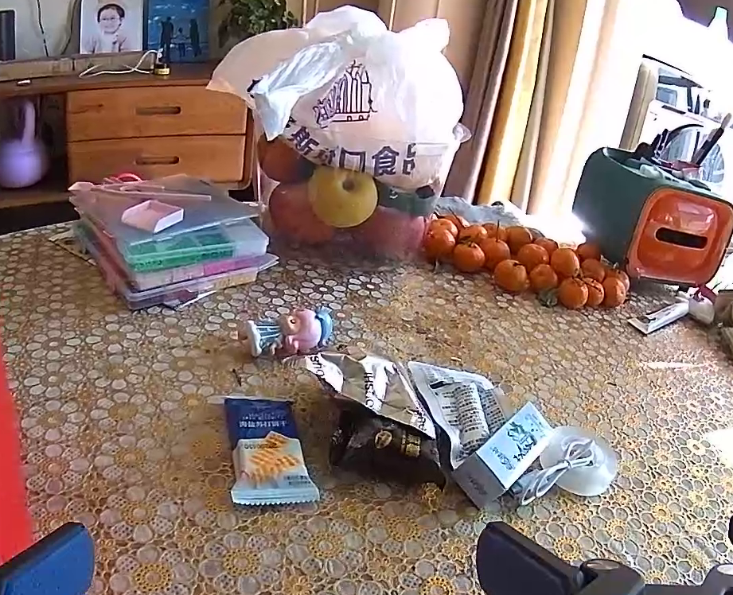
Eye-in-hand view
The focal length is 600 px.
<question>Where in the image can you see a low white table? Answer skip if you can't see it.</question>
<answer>skip</answer>
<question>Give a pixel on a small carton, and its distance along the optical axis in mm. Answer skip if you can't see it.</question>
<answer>column 504, row 453, 345 millimetres</answer>
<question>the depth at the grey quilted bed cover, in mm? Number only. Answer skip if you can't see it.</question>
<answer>skip</answer>
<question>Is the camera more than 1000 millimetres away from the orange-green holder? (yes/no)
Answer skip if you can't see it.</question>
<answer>No.</answer>
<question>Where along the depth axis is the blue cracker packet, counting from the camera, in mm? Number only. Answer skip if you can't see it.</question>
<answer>339</answer>
